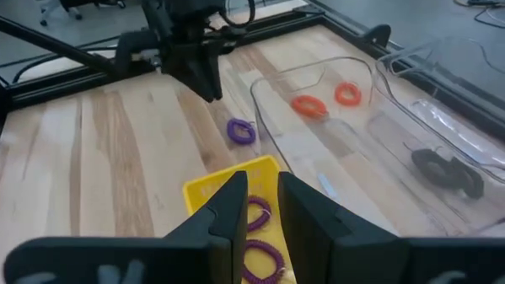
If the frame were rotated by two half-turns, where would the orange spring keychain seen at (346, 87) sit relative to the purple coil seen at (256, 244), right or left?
Right

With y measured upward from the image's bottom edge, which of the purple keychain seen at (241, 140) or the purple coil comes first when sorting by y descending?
The purple keychain

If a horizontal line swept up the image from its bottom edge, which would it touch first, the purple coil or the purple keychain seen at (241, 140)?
The purple coil

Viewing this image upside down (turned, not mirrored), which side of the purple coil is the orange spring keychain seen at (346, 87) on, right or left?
Left

